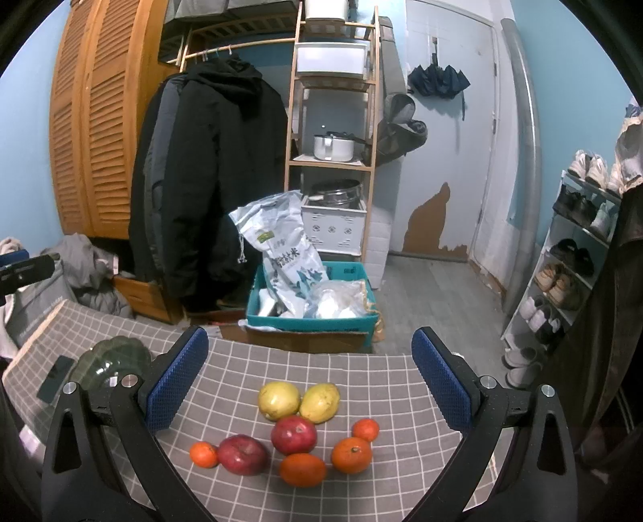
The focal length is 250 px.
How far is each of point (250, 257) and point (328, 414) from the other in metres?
0.53

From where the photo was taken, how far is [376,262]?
4.171ft

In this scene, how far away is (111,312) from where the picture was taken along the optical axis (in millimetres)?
831

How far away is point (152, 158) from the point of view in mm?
585

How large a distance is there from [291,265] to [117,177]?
2.426 ft

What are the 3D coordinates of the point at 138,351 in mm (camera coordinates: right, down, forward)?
(-363, 192, 404)

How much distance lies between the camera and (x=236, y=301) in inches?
40.07

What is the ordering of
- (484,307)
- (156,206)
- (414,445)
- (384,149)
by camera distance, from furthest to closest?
(484,307) → (384,149) → (156,206) → (414,445)

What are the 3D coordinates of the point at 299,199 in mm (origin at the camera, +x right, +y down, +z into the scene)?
(-35, -180, 720)

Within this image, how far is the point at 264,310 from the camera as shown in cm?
68.4

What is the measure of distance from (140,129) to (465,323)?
5.496 feet

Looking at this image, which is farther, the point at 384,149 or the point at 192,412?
the point at 384,149

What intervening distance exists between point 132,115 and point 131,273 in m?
0.76

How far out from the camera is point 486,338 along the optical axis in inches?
38.72

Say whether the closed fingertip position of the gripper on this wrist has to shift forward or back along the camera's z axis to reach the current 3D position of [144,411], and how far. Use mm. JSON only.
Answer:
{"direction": "back", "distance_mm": 76}

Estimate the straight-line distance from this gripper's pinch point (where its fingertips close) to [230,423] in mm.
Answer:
354

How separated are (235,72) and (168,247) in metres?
0.60

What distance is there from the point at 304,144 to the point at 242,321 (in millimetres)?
788

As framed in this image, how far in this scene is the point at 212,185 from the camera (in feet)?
2.10

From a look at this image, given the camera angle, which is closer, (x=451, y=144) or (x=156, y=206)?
(x=156, y=206)

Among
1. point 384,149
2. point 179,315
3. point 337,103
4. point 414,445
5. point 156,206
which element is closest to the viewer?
point 414,445

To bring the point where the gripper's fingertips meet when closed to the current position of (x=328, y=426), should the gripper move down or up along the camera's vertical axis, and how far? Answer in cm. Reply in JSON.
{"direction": "down", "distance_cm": 25.2}

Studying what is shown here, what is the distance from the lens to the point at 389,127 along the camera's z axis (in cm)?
74.3

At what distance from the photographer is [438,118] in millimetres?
1253

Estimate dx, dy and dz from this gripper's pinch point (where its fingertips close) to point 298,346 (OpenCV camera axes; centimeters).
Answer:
(-3.5, 20.3, 53.2)

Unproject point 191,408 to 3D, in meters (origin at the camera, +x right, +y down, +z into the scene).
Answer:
(-0.212, 0.264, 0.345)
